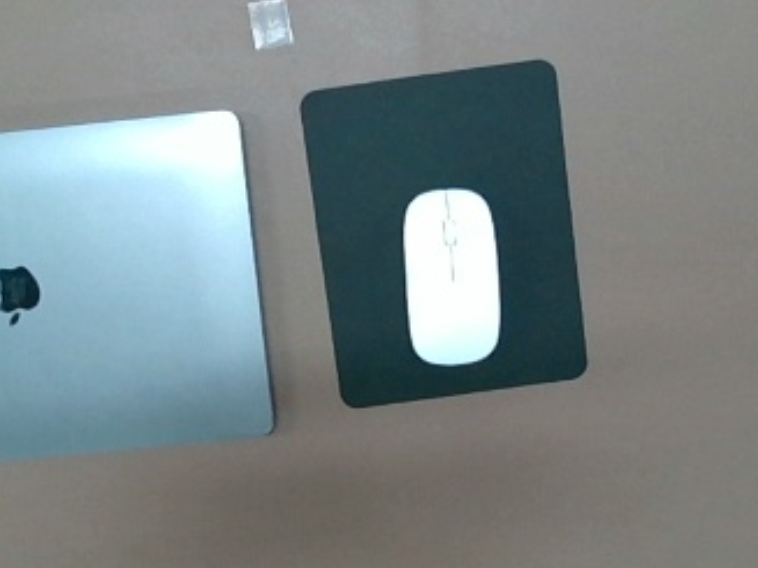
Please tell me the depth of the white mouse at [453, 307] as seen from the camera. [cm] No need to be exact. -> That's 58 cm.
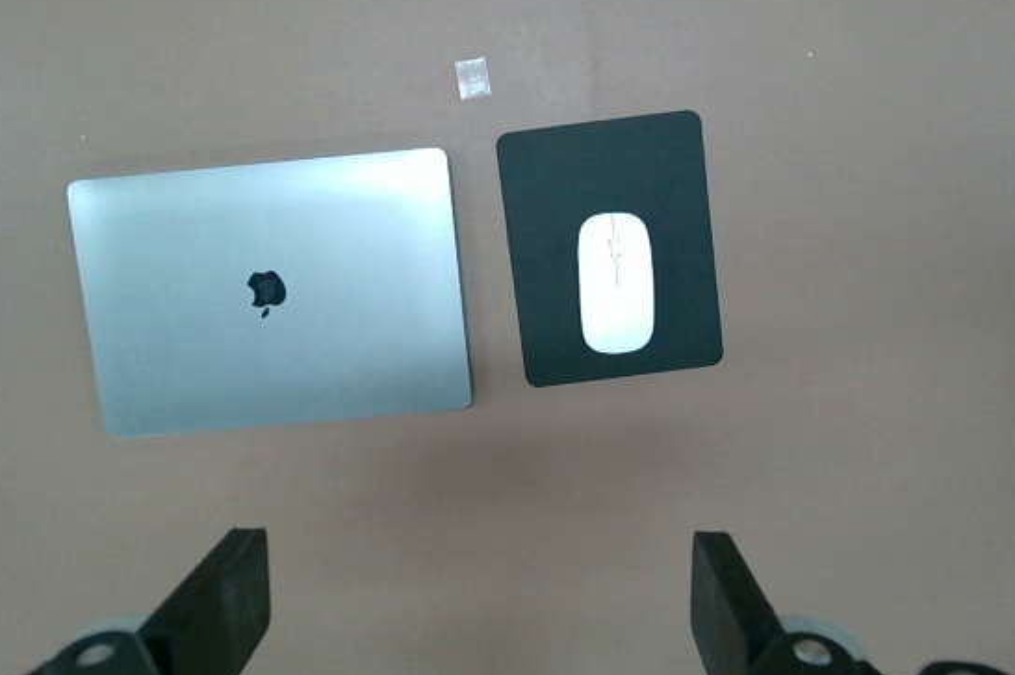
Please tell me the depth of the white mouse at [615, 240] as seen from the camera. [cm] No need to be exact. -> That's 57 cm.
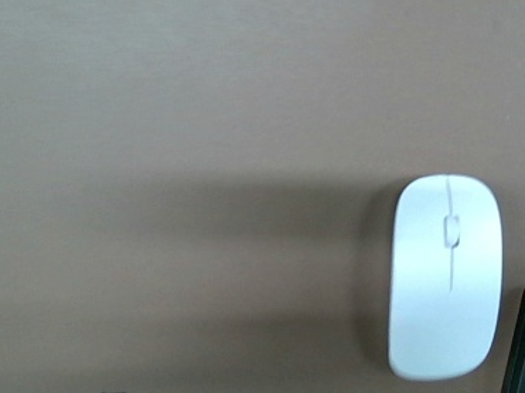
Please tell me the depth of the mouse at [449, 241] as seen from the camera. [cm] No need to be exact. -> That's 28 cm.
